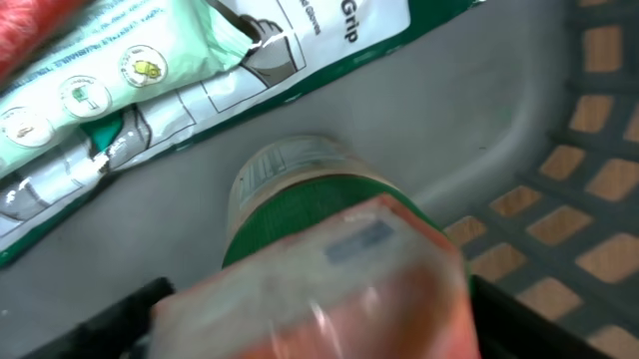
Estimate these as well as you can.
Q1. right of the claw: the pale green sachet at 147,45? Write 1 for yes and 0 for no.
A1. 0

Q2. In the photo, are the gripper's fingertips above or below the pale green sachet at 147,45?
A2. below

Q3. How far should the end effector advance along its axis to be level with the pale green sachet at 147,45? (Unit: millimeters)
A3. ~31 mm

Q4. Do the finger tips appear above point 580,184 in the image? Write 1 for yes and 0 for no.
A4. 0

